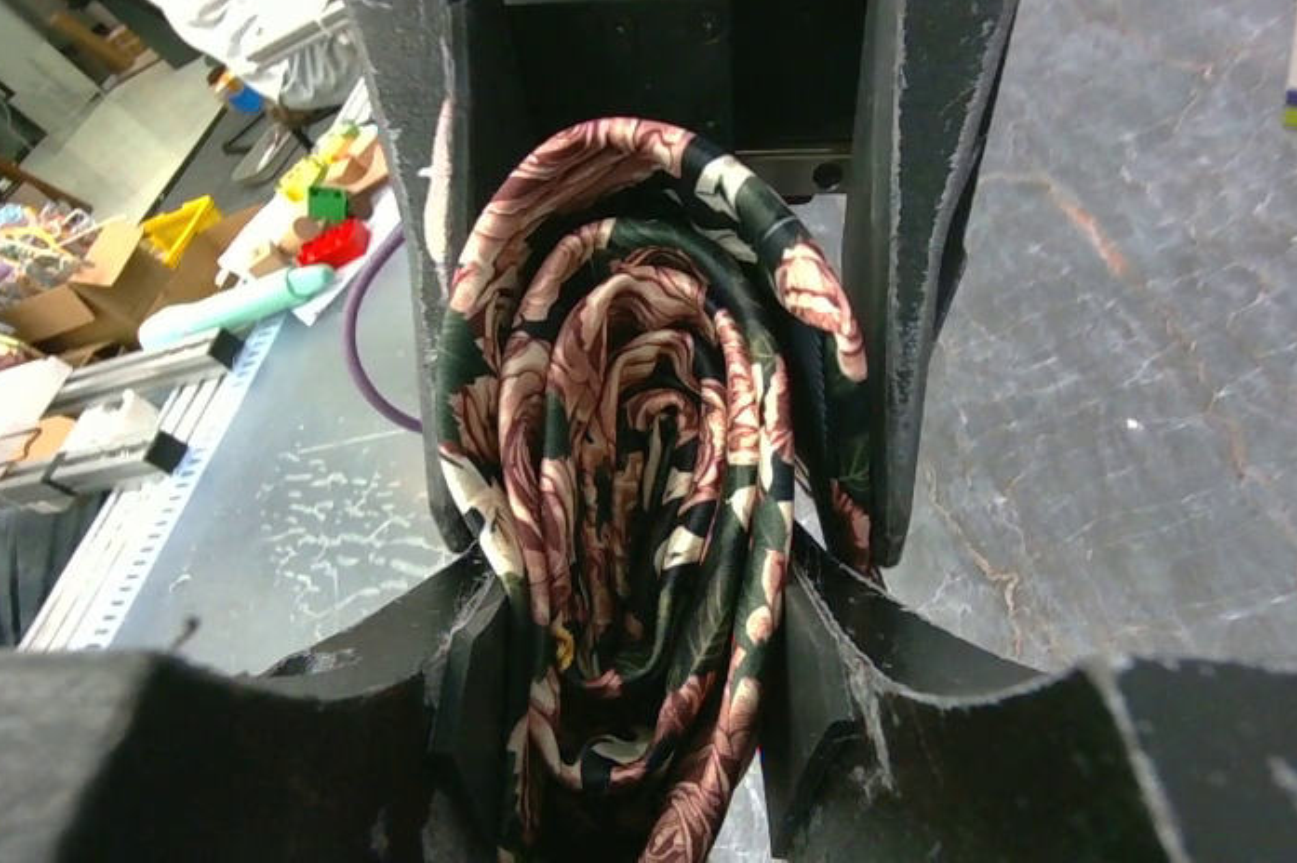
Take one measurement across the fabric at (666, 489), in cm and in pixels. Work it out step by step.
True size ≈ 5.4 cm
Edge pixels: (452, 494), (867, 485)
Apparent size = √((867 − 452)² + (494 − 485)²) = 415 px
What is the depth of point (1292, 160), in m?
0.35
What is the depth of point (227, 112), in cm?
420.4
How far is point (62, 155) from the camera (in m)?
4.79
